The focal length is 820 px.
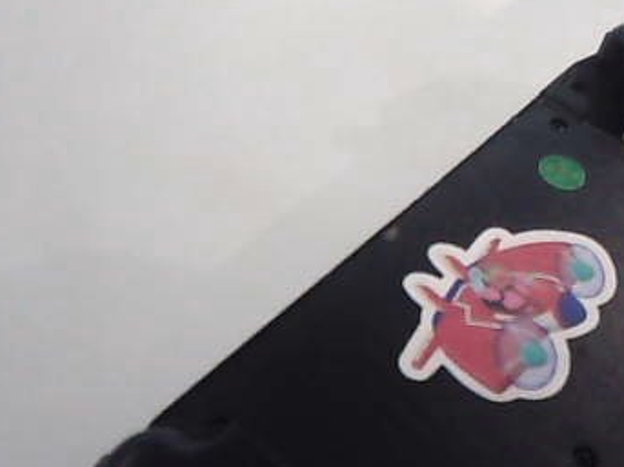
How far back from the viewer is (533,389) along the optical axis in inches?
5.69

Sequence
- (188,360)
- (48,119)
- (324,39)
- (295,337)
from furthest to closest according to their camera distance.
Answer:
(324,39), (48,119), (188,360), (295,337)

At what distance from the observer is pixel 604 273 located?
163 mm

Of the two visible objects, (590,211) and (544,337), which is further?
(590,211)

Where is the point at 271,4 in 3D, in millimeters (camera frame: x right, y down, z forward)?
(-11, -63, 227)

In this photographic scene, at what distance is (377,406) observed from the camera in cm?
13.7

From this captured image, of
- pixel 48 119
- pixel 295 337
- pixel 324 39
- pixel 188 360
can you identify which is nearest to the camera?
pixel 295 337

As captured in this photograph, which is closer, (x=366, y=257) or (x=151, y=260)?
(x=366, y=257)

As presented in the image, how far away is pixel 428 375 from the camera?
14.2 cm

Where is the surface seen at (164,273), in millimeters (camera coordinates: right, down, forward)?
(-31, 8, 176)

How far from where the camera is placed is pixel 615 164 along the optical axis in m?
0.182

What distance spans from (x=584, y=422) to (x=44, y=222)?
11.4 cm

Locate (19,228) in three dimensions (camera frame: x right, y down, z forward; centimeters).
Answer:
(-6.1, -0.1, 17.4)

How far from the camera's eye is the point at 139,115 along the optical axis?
0.197 m

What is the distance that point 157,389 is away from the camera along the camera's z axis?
162 millimetres

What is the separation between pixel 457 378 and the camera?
14.3 cm

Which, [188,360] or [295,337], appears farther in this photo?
[188,360]

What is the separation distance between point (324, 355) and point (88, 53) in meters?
0.106

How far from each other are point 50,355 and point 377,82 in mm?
110

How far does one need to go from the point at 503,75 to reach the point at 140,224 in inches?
4.46

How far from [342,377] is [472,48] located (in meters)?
0.130

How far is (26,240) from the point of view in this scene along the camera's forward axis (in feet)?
0.568
